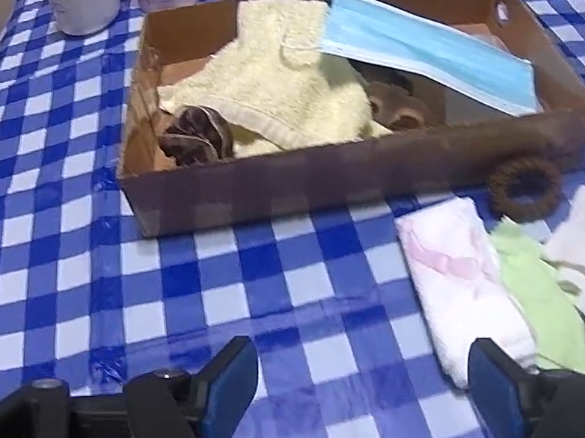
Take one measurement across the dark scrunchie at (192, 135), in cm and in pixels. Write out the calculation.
Real size ≈ 5.1 cm
Opposite edges: (158, 141), (230, 130)
Apparent size = √((230 − 158)² + (141 − 130)²) = 73 px
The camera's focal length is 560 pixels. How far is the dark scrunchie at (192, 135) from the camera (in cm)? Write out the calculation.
Depth = focal length × real size / apparent size = 560 × 5.1 / 73 = 39.1 cm
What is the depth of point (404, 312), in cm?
34.5
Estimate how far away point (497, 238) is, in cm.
37.7
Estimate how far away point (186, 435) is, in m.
0.077
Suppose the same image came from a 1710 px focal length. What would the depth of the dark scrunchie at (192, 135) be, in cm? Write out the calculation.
Depth = focal length × real size / apparent size = 1710 × 5.1 / 73 = 119.5 cm
